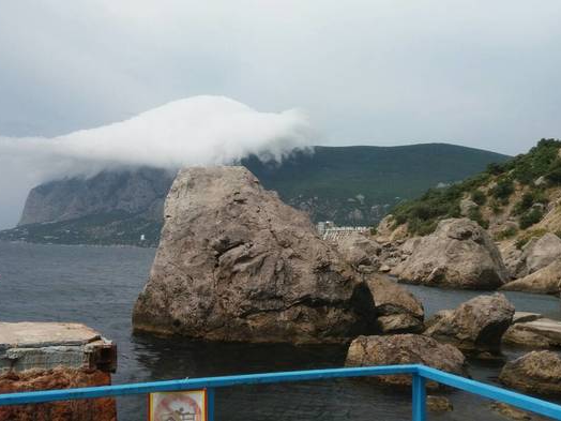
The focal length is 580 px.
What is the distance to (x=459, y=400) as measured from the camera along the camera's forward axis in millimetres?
14753

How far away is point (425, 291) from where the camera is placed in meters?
46.1

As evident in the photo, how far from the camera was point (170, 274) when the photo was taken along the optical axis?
23.5 m

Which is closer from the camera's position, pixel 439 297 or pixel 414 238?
pixel 439 297

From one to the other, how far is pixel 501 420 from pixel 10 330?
1070cm

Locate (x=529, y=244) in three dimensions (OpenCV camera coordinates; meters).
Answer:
(23.80, 3.28, 56.51)

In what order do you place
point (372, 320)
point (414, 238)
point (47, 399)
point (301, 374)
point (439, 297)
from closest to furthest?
1. point (47, 399)
2. point (301, 374)
3. point (372, 320)
4. point (439, 297)
5. point (414, 238)

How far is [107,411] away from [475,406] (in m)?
9.24

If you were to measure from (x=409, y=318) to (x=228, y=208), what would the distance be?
9.17 meters

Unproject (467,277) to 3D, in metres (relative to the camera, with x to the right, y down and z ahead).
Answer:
(15.63, 5.66, 49.25)

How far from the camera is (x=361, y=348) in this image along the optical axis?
58.7 feet

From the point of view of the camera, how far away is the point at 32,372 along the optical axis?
29.9 ft

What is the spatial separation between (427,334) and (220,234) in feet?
30.2

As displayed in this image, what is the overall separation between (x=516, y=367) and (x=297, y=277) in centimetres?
844

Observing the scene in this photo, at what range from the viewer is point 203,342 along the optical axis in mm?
22097

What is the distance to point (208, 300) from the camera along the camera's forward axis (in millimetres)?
22711

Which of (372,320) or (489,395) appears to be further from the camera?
(372,320)

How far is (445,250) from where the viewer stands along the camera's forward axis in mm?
52651

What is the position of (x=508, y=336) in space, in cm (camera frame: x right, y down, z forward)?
(932, 518, 2417)

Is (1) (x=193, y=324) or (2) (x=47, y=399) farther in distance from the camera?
(1) (x=193, y=324)

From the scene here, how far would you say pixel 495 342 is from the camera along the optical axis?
21845mm

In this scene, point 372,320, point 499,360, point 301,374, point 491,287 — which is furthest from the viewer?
point 491,287

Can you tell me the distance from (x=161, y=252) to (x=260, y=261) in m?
4.61
